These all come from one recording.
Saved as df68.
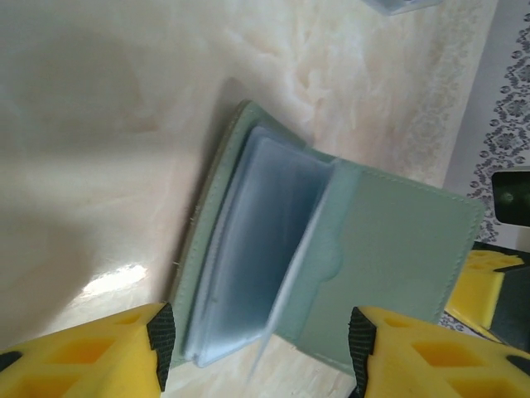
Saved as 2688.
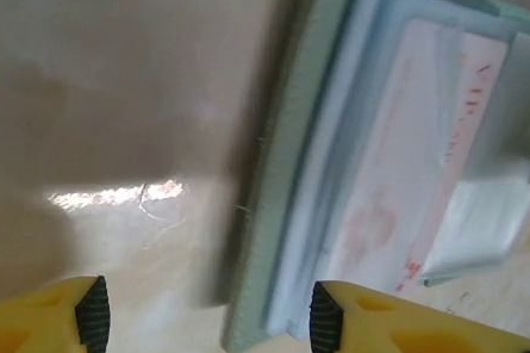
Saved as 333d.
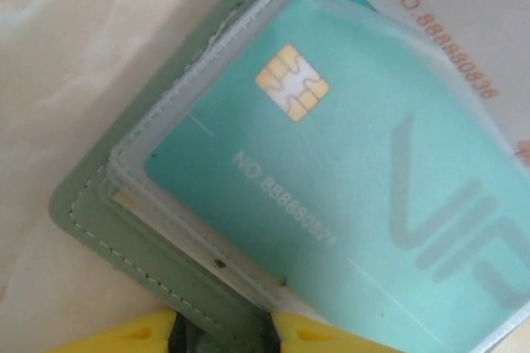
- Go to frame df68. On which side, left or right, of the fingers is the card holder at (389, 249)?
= right
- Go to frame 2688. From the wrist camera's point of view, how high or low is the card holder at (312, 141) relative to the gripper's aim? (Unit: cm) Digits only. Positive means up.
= 2.2
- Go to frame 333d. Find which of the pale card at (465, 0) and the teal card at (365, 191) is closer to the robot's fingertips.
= teal card
